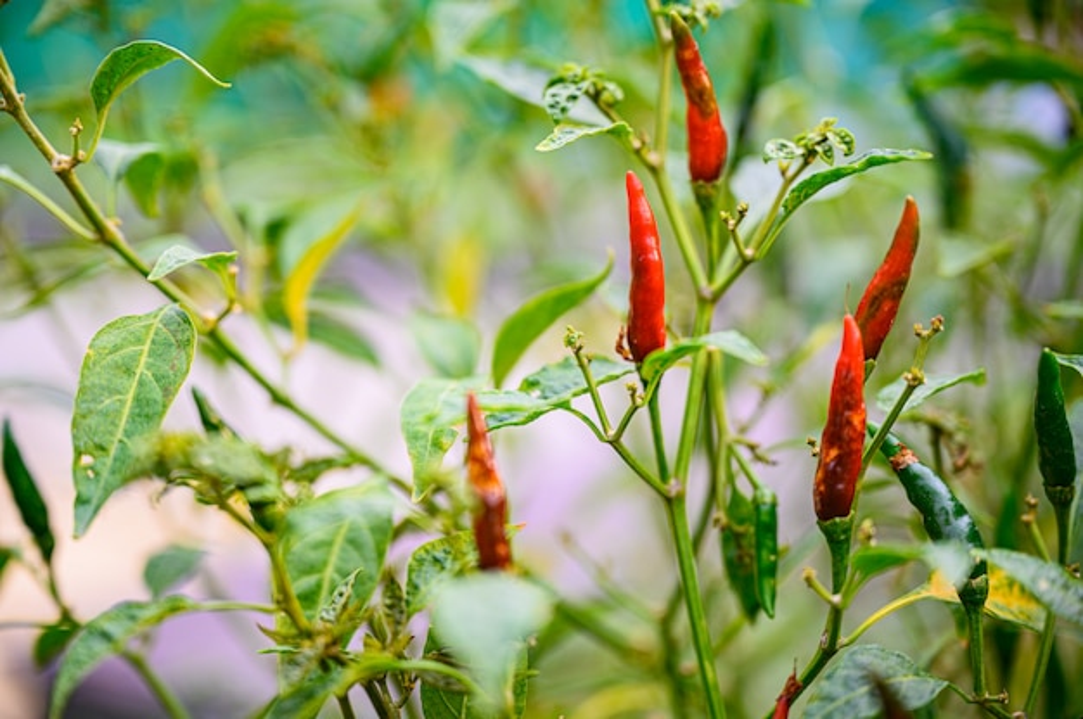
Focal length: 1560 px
Q1. Set the gripper width for the red chili pepper at (843, 431): how wide is it (centimeters)? Just the number.
A1. 0.9

Q2. Width across the hanging pepper at (1056, 446), please. [centimeters] Just the number.
A2. 0.8

Q3. the yellow-green leaf at (312, 273) vs the hanging pepper at (1056, 446), which is further away
A3. yellow-green leaf

